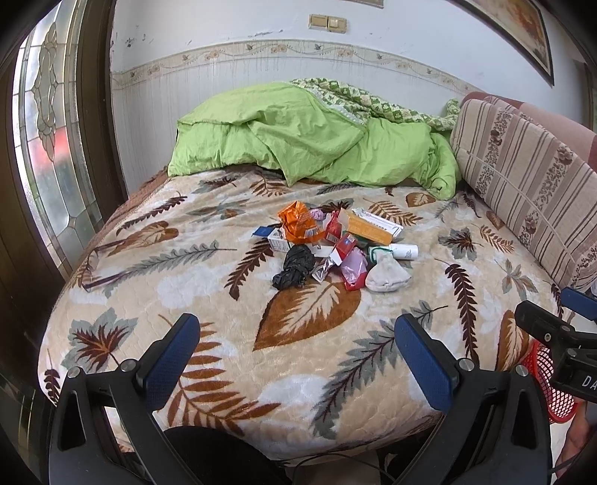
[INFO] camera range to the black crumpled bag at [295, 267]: 34.2 centimeters
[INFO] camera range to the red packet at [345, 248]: 36.0 centimeters
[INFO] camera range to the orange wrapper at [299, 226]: 34.9 centimeters
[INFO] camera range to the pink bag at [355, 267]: 35.7 centimeters
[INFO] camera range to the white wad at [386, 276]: 34.0 centimeters
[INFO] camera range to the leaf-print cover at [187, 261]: 37.8 centimeters
